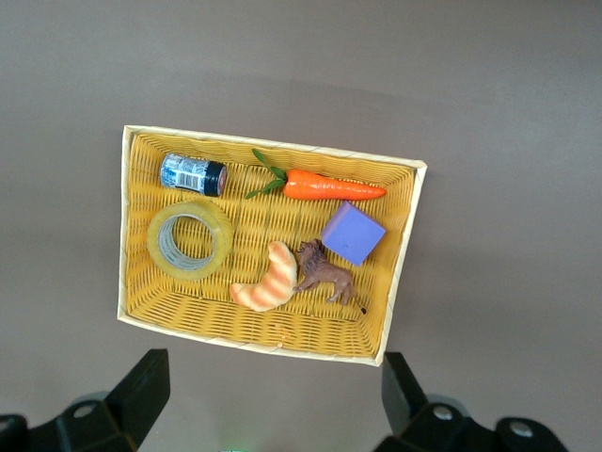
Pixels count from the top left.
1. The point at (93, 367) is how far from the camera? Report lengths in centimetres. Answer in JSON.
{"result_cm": 61.0}
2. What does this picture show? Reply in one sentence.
A yellow wicker basket on a grey surface holds a carrot, a roll of tape, a small labelled cylinder, a purple block, a croissant-shaped item and a toy lion, with black gripper fingers at the bottom edge.
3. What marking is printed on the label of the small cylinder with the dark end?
A barcode
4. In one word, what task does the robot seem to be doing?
Sorting
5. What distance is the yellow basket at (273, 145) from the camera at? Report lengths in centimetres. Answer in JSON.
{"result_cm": 45.7}
